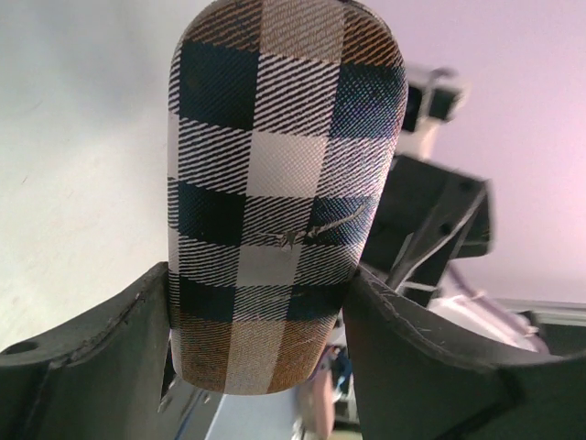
### For this image, determine the depth of pixel (315, 284).
a: 501 mm b: 127 mm c: 64 mm d: 252 mm
b

### For this image, determine the depth of pixel (423, 120).
a: 490 mm b: 289 mm
b

### For this image, determine the depth of pixel (5, 29).
a: 244 mm b: 478 mm
a

### For this image, determine the depth of pixel (385, 126).
a: 193 mm b: 105 mm c: 57 mm
b

### For this image, determine the depth of pixel (444, 114).
a: 504 mm b: 284 mm
b

### For this image, determine the depth of pixel (120, 283).
a: 351 mm b: 178 mm c: 46 mm d: 91 mm
a

### distance from camera to pixel (412, 123)?
a: 581 mm b: 1154 mm c: 293 mm d: 2292 mm
c

### Give the 3D distance separating pixel (5, 29) and pixel (120, 283).
a: 428 mm b: 215 mm c: 853 mm
b

